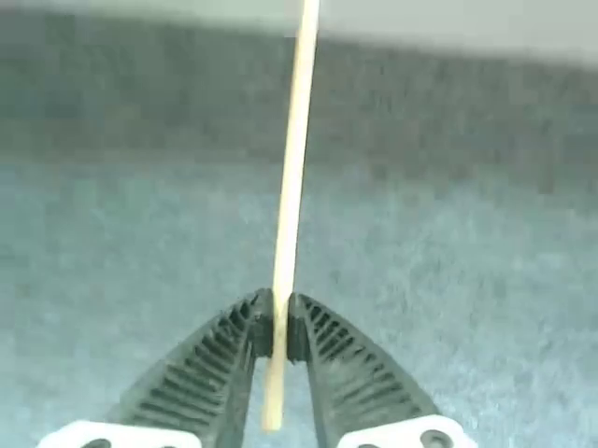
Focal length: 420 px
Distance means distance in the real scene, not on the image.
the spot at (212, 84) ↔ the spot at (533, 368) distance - 29 cm.
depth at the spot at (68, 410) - 24 cm.
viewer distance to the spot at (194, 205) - 28 cm.
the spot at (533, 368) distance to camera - 27 cm.
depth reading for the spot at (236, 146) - 30 cm.
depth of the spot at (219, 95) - 31 cm.
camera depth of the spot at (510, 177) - 31 cm.
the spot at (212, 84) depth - 32 cm.
